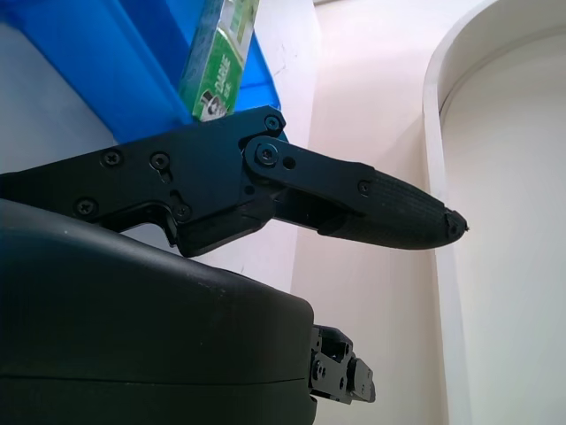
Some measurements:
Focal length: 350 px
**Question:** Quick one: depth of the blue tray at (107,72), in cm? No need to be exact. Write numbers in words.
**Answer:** Twenty-one centimetres

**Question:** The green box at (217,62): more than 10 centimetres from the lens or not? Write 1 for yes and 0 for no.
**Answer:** 1

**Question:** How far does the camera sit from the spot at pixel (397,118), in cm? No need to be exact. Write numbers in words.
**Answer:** Ninety-five centimetres

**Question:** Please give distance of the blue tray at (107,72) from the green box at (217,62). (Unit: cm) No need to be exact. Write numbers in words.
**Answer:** Seven centimetres

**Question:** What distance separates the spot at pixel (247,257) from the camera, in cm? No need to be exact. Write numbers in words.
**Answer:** Forty-five centimetres

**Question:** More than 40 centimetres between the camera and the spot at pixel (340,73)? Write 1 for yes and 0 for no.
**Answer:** 1

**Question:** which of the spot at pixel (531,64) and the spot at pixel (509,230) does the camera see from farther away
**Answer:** The spot at pixel (531,64)

